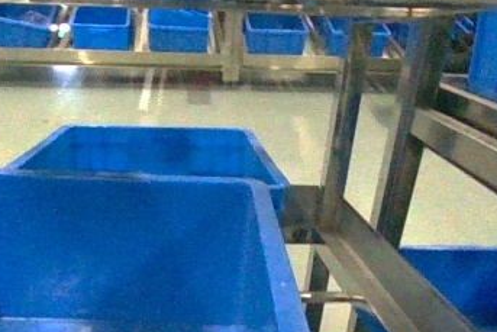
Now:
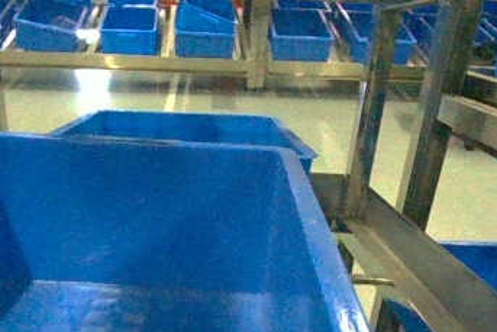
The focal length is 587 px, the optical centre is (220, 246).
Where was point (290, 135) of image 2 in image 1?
[262, 154]
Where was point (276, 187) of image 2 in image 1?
[247, 221]
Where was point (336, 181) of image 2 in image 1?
[311, 194]
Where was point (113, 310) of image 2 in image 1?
out of view
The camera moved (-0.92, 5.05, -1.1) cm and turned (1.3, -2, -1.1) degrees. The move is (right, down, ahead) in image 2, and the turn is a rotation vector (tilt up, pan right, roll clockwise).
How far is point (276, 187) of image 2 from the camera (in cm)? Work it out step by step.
In image 1: (247, 221)
Lens distortion: small
Corrected for the turn = (247, 221) rotated by (-1.3, 2, 1.1) degrees = (268, 235)
Shift in y = 235 - 187 = 48 px
Pixels from centre = 235 - 246 = -11 px
Depth = (focal length * move down - pixels from centre * move ahead) / shift = (587 * 5.05 - (-11) * (-1.1)) / 48 = (2964.35 - 12.1) / 48 = 2952.25 / 48 = 61.5 cm
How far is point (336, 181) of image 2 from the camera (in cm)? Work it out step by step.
In image 1: (311, 194)
Lens distortion: small
Corrected for the turn = (311, 194) rotated by (-1.3, 2, 1.1) degrees = (333, 209)
Shift in y = 209 - 181 = 28 px
Pixels from centre = 209 - 246 = -37 px
Depth = (focal length * move down - pixels from centre * move ahead) / shift = (587 * 5.05 - (-37) * (-1.1)) / 28 = (2964.35 - 40.7) / 28 = 2923.65 / 28 = 104.4 cm
